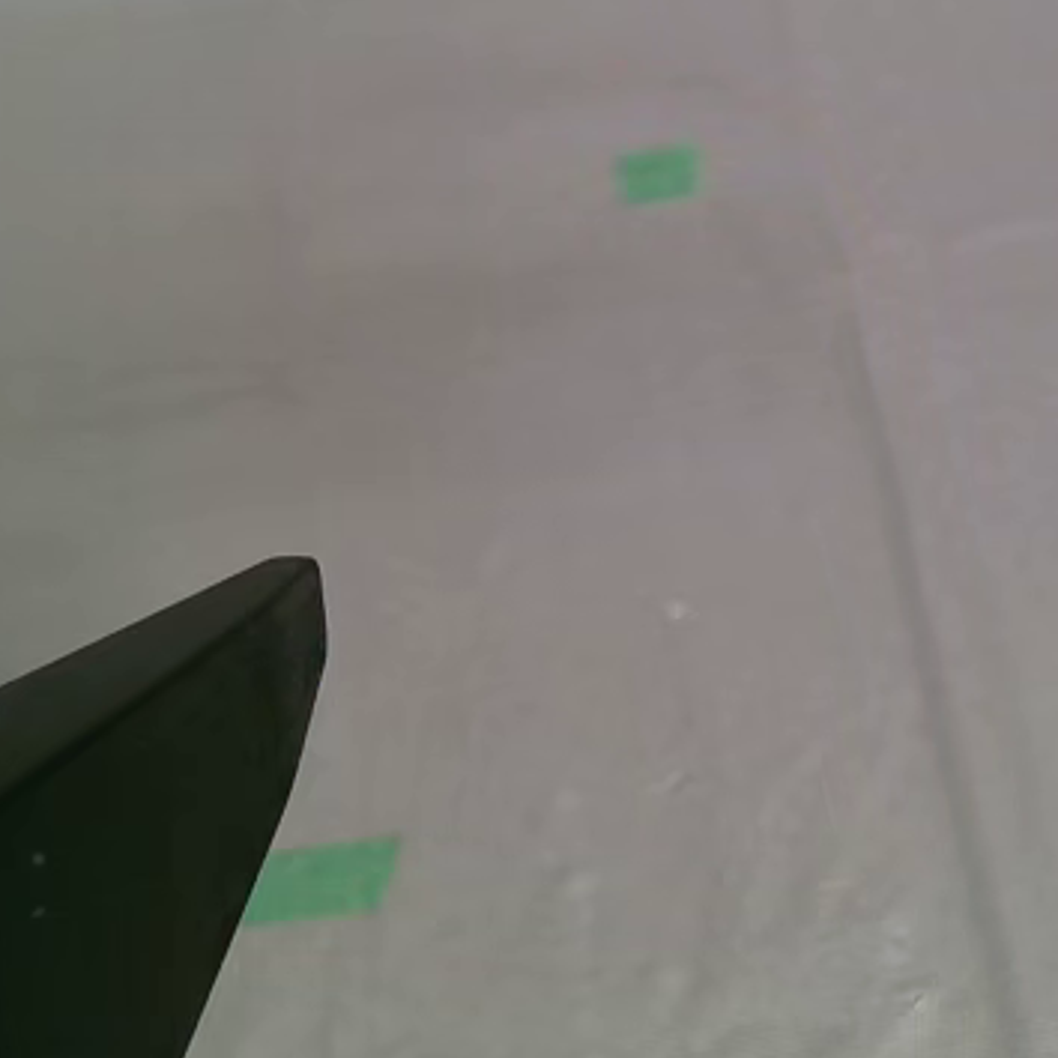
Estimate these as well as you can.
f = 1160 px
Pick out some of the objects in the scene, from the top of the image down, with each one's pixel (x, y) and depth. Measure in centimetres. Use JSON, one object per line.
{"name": "green tape piece", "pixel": [667, 171], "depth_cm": 40.0}
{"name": "green tape piece", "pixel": [348, 880], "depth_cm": 32.5}

